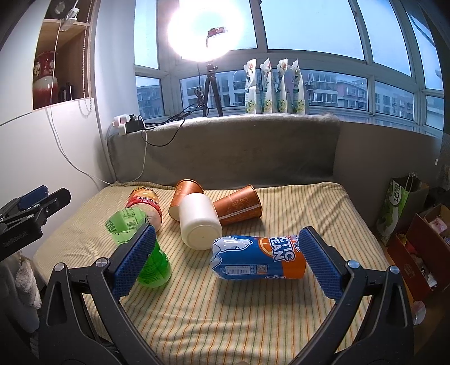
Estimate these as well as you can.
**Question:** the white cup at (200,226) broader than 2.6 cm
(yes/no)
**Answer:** yes

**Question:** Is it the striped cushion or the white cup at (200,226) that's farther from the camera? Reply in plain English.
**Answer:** The white cup is farther.

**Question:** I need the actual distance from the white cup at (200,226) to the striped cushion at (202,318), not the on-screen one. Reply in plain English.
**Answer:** Around 14.2 cm.

